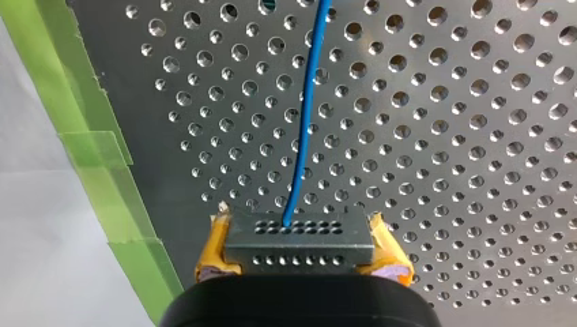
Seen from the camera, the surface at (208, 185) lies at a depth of 0.271m.
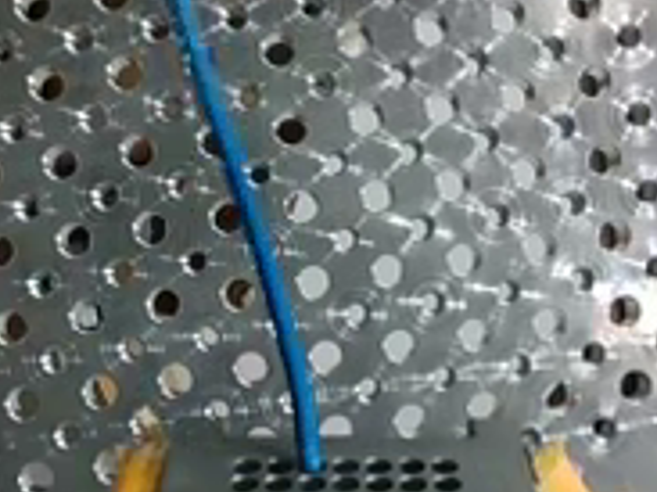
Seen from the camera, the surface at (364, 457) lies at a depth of 0.114m.
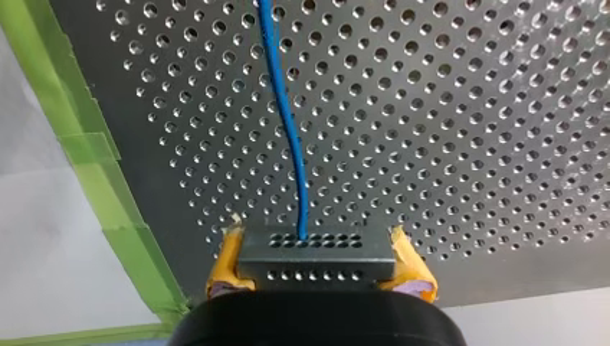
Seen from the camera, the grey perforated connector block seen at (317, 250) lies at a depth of 0.115m.
